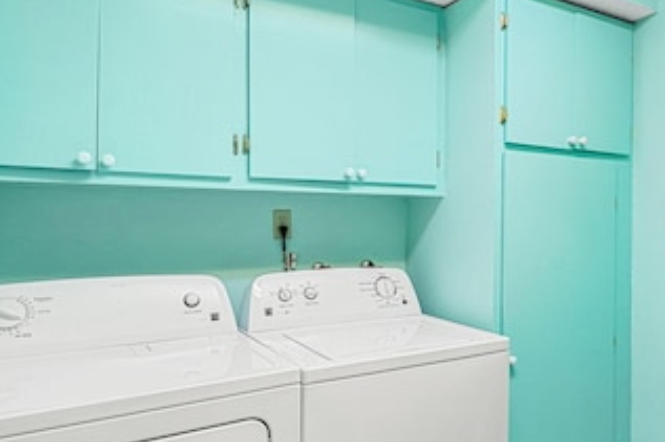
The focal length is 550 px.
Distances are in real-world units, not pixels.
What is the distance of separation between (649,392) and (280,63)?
204 cm

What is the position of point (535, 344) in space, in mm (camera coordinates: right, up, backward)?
(806, -489, -2038)

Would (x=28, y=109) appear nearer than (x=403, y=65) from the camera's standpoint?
Yes

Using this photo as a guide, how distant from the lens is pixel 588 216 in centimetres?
215

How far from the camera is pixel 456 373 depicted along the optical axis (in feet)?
5.60

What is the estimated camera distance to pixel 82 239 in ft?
6.80

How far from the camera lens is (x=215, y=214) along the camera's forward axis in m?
2.23

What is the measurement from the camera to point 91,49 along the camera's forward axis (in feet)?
5.96

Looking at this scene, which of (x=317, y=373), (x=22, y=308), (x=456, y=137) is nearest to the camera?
(x=317, y=373)

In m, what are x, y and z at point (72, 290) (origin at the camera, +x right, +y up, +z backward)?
(-0.76, -0.21, -1.89)

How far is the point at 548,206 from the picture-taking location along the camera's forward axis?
6.79 feet

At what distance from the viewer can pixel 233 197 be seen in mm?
2244

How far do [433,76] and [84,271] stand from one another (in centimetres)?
146

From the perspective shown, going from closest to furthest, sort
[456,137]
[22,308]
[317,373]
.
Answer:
1. [317,373]
2. [22,308]
3. [456,137]

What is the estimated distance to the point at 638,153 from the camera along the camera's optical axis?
7.35 ft

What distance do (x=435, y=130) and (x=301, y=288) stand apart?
0.84 m

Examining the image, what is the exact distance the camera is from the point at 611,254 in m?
2.20

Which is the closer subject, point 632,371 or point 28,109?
point 28,109

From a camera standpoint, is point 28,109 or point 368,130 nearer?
point 28,109

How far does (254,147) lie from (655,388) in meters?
1.92

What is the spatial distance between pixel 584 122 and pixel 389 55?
854 millimetres

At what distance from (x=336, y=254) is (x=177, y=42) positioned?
99 centimetres

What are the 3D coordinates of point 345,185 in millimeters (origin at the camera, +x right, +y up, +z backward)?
(69, 135, -2142)
